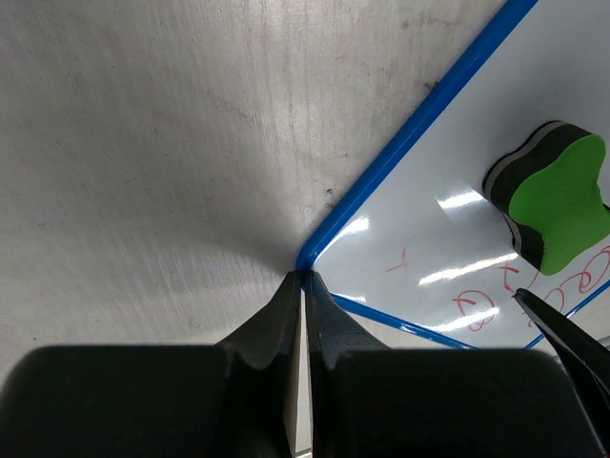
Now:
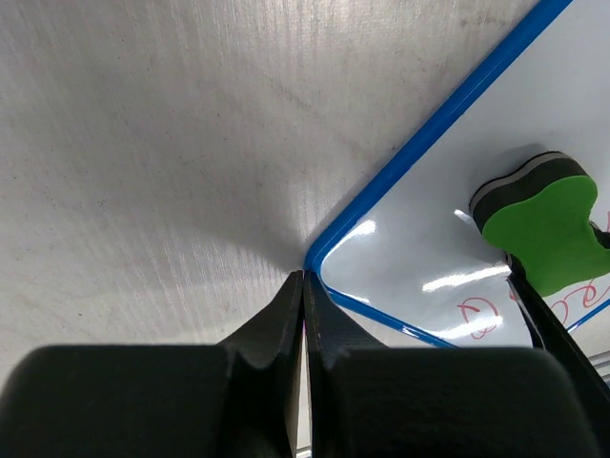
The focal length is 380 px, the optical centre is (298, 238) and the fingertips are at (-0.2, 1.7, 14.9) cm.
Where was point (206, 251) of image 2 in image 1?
[161, 268]
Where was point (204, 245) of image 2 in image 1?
[158, 263]
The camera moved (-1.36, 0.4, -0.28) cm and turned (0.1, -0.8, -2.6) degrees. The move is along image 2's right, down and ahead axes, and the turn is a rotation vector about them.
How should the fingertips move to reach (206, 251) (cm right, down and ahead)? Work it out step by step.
In image 1: (161, 268)
Lens distortion: small
Corrected for the turn = (161, 268) rotated by (-0.1, 0.8, 2.6) degrees = (166, 262)
Parallax in x = 166 − 206 = -40 px
Pixels from centre = 166 − 298 = -132 px
Depth = (focal length × move right − pixels from centre × move ahead) ÷ parallax = (380 × (-1.36) − (-132) × (-0.28)) ÷ (-40) = (-516.8 − 36.96) ÷ (-40) = -553.76 ÷ (-40) = 13.8 cm
Right of the camera = (x − centre x) × depth ÷ focal length = (206 − 298) × 13.8 ÷ 380 = -3.3 cm
Down from the camera = (y − centre y) × depth ÷ focal length = (251 − 238) × 13.8 ÷ 380 = 0.5 cm
From the fingertips = (right, down, depth) − fingertips = (-3.3, 0.5, 13.8) − (-0.2, 1.7, 14.9) = (-3.1, -1.2, -1.1) cm
Would closing now pinch that exact spot? maybe
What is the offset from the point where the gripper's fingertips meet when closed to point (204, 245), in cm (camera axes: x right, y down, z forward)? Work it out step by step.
In image 1: (158, 263)
Lens distortion: small
Corrected for the turn = (158, 263) rotated by (-0.1, 0.8, 2.6) degrees = (163, 257)
Parallax in x = 163 − 204 = -41 px
Pixels from centre = 163 − 298 = -135 px
Depth = (focal length × move right − pixels from centre × move ahead) ÷ parallax = (380 × (-1.36) − (-135) × (-0.28)) ÷ (-41) = (-516.8 − 37.8) ÷ (-41) = -554.6 ÷ (-41) = 13.5 cm
Right of the camera = (x − centre x) × depth ÷ focal length = (204 − 298) × 13.5 ÷ 380 = -3.3 cm
Down from the camera = (y − centre y) × depth ÷ focal length = (245 − 238) × 13.5 ÷ 380 = 0.2 cm
From the fingertips = (right, down, depth) − fingertips = (-3.3, 0.2, 13.5) − (-0.2, 1.7, 14.9) = (-3.1, -1.5, -1.4) cm
Would closing now pinch that exact spot? no
